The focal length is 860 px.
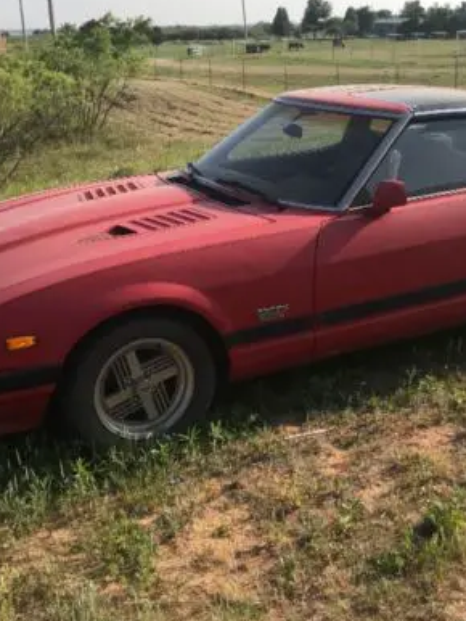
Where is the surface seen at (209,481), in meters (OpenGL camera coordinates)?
(-0.10, -0.71, -3.53)

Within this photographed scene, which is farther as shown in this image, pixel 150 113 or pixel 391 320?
pixel 150 113

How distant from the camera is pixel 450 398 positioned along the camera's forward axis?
4.14 meters

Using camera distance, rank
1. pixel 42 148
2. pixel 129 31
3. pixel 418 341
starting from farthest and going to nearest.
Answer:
pixel 129 31, pixel 42 148, pixel 418 341

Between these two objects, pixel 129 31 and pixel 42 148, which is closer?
pixel 42 148

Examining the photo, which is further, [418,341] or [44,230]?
[418,341]

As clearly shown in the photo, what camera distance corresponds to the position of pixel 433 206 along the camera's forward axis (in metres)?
4.26

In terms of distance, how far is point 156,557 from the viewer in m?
3.05

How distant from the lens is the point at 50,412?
12.1 ft

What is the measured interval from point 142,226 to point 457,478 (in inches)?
68.7

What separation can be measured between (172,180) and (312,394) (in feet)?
4.71

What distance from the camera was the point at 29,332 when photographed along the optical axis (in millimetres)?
3340

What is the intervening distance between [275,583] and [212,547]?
32 cm

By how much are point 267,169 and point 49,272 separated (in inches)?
60.0

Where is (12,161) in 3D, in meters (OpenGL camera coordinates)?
(-4.72, 3.18, -18.62)

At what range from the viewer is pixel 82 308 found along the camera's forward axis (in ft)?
11.2

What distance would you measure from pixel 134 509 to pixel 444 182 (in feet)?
7.55

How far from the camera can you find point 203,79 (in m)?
36.2

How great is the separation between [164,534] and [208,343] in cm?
95

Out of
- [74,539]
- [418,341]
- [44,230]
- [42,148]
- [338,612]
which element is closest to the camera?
[338,612]

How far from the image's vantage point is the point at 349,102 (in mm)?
4655

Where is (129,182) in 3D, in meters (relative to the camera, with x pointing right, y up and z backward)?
(-0.58, 0.71, -4.83)

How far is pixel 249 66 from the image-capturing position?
1983 inches
